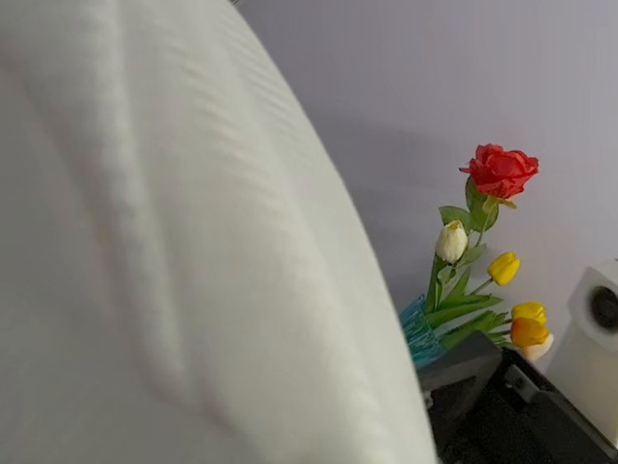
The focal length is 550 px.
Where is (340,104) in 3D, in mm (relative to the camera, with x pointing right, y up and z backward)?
(53, 182, -834)

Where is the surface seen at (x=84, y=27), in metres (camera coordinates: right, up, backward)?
(-0.020, 0.018, -0.056)

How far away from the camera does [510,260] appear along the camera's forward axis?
2.322 ft

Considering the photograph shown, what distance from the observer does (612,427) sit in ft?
0.798

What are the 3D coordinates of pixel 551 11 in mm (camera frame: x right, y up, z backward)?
(337, 286, -699)

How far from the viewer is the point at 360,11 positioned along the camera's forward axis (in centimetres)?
81.5

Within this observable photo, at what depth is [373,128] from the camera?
81.3cm

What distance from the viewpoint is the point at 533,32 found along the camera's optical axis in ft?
2.329

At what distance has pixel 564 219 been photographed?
704 millimetres

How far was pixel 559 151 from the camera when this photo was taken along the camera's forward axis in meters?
0.703

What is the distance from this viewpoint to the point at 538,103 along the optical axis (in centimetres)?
71.1

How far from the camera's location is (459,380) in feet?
0.910
